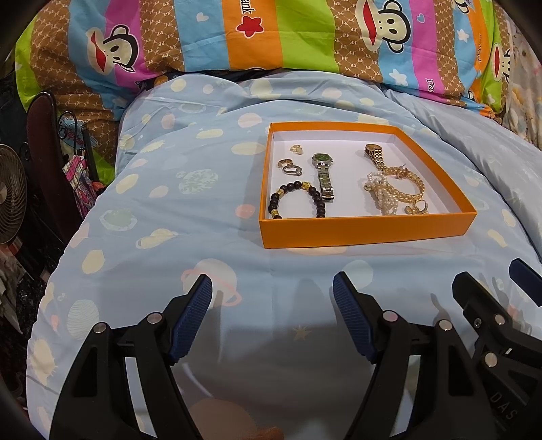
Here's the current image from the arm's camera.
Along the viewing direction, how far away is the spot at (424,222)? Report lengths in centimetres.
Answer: ~13.4 centimetres
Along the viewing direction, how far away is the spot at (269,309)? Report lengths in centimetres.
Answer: ~12.8 centimetres
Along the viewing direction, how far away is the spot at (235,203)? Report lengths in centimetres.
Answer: ~20.6 centimetres
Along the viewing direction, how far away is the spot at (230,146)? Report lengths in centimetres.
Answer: ~29.8 centimetres
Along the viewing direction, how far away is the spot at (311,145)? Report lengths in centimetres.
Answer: ~28.3 centimetres
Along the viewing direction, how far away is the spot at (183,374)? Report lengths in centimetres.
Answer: ~9.6 centimetres
